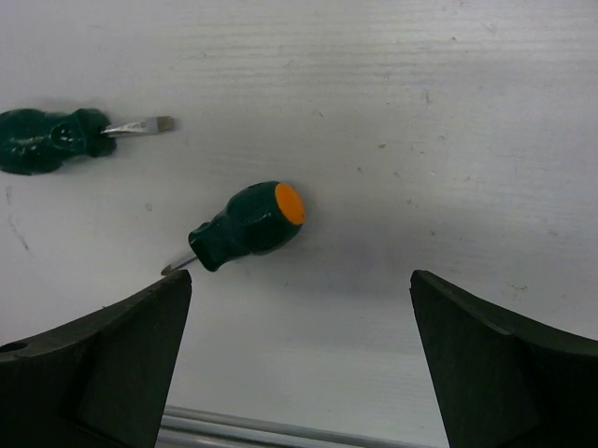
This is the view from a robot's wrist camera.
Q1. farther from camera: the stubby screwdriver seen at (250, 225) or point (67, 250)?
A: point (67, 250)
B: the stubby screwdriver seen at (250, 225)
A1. A

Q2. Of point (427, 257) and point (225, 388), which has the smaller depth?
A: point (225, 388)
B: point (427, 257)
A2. B

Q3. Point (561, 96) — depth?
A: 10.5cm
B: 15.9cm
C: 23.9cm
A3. B

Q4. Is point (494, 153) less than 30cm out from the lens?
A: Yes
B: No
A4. A

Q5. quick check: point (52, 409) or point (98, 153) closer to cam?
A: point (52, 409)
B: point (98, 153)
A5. A

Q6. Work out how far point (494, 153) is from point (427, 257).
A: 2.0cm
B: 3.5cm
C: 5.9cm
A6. C

